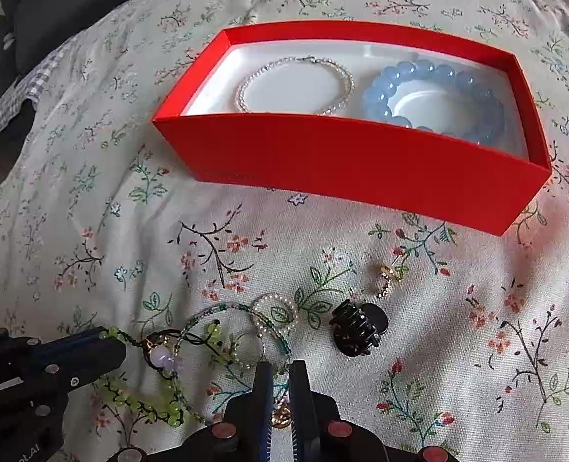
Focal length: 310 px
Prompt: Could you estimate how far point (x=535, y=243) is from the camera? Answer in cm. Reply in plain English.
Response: It's about 11.9 cm away.

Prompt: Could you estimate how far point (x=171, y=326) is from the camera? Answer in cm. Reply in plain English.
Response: It's about 14.8 cm away.

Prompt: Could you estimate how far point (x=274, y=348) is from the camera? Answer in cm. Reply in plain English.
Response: It's about 13.2 cm away.

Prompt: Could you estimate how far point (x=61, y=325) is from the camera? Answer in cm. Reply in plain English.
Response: It's about 16.6 cm away.

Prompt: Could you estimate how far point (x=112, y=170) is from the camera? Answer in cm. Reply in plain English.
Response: It's about 21.0 cm away.

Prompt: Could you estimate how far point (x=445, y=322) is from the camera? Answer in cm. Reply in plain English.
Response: It's about 11.6 cm away.

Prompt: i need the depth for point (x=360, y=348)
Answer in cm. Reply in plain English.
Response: I'd estimate 11.6 cm.

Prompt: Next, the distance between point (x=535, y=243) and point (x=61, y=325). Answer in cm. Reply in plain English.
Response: 29.5 cm or so.

